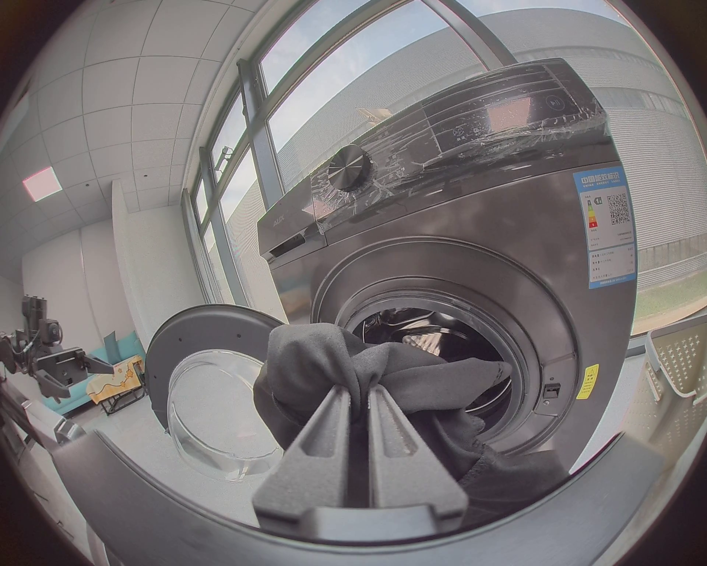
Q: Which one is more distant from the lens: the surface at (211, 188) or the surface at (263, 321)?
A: The surface at (211, 188)
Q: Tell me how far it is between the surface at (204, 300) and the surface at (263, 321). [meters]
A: About 3.694 meters
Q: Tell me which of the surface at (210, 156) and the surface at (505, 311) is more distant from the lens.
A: The surface at (210, 156)
